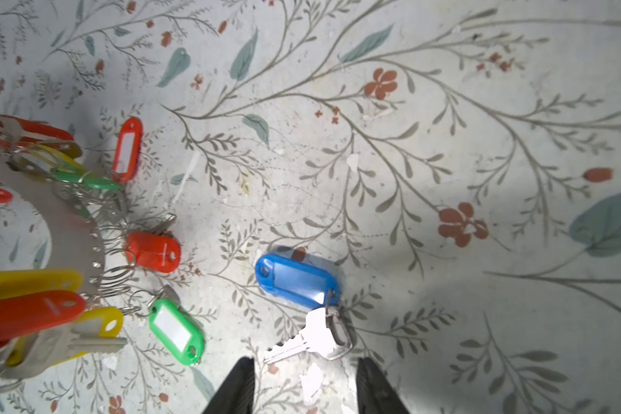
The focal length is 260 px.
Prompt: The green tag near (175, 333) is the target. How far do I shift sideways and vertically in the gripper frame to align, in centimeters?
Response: 8.1 centimeters left, 4.4 centimeters down

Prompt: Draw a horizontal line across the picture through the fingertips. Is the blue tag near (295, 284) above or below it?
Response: Above

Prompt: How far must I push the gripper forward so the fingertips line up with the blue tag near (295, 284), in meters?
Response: Approx. 0.046 meters

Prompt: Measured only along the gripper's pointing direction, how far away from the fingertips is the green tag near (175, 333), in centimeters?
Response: Approx. 5.7 centimeters

